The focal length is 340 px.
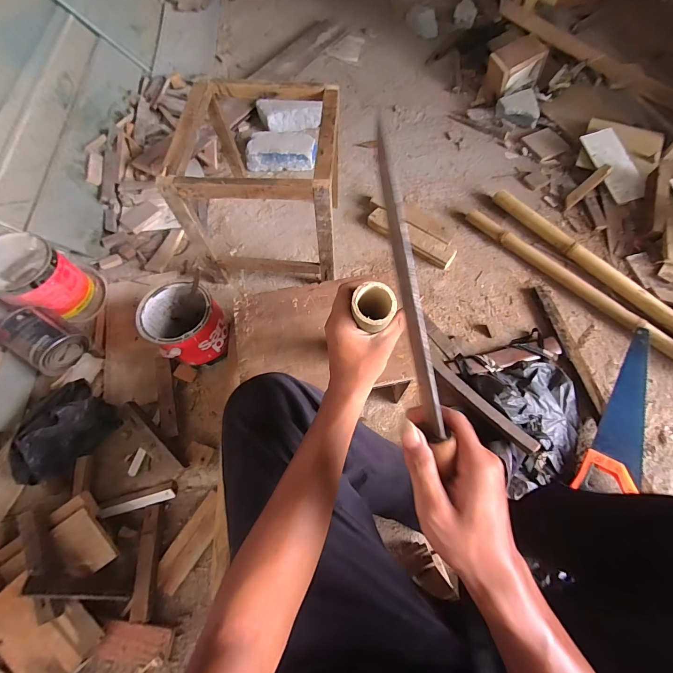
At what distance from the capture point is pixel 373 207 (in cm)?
98.6

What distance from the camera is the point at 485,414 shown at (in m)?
0.705

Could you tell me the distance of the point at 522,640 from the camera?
24.2cm

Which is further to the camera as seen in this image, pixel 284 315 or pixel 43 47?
pixel 43 47

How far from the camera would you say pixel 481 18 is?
4.518ft

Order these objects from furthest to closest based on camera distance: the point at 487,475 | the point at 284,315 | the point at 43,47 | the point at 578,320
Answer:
the point at 43,47
the point at 578,320
the point at 284,315
the point at 487,475

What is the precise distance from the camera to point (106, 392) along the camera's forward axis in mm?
818

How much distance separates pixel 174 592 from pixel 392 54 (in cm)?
186.5

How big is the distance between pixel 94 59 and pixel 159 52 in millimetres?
299

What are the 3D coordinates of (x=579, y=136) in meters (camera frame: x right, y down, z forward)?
(0.807, -0.662, 1.042)

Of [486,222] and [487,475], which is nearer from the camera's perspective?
[487,475]

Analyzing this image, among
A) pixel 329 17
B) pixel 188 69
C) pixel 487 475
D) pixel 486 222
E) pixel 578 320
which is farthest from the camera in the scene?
pixel 329 17

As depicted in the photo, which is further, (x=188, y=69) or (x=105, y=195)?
(x=188, y=69)

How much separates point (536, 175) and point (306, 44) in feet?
3.437

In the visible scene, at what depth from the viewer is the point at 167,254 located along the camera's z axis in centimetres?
97.8

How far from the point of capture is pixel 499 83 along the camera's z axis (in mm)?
1115

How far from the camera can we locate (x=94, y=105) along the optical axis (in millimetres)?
1102

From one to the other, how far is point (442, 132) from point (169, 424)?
1.216m

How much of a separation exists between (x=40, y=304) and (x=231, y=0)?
5.251 ft

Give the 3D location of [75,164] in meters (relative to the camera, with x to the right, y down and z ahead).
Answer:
(-0.721, -0.482, 0.993)

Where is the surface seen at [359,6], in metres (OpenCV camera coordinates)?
(0.108, -1.468, 1.454)

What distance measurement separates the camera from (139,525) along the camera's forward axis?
2.445ft

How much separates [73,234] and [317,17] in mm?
1372
